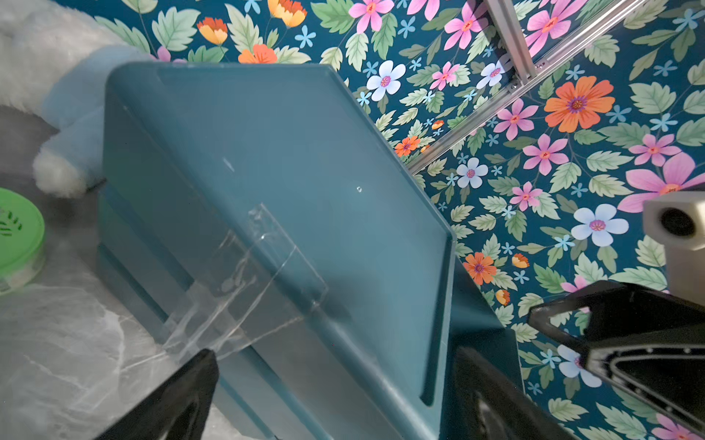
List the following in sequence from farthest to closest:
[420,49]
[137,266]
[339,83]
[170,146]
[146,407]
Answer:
[420,49]
[339,83]
[137,266]
[170,146]
[146,407]

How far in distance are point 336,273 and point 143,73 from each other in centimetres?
11.8

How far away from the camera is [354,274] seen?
133 millimetres

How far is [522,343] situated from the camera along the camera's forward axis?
664mm

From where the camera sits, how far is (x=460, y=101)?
0.668m

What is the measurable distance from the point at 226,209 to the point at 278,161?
0.041 metres

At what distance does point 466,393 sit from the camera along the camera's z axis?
0.097 meters

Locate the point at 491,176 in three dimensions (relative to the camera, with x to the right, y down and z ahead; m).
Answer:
(0.444, -0.126, 0.720)

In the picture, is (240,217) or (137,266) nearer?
(240,217)

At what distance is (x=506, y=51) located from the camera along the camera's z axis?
56.5 centimetres

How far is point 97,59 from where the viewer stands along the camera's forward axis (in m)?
0.231

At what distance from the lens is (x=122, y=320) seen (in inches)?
9.13

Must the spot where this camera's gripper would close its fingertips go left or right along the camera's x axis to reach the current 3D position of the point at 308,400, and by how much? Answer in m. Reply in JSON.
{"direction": "left", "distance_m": 0.019}

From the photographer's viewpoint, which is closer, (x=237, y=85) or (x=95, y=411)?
(x=237, y=85)

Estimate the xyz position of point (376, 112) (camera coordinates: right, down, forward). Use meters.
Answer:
(0.089, -0.255, 0.608)

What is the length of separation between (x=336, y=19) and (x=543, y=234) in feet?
2.211

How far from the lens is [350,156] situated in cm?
19.1

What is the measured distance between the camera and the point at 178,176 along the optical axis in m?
0.106

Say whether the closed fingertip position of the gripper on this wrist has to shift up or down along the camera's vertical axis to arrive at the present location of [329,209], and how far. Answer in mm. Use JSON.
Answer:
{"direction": "up", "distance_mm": 57}

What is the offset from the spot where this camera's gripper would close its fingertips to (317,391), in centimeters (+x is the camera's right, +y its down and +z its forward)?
(-1.3, 3.7, 3.9)

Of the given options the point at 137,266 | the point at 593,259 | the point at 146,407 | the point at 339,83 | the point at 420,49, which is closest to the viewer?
the point at 146,407

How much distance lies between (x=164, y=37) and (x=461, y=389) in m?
0.503

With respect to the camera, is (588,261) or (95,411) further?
(588,261)

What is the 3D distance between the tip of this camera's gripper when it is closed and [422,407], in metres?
0.058

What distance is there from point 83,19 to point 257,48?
0.219m

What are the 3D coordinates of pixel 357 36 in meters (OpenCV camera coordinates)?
(0.030, -0.311, 0.438)
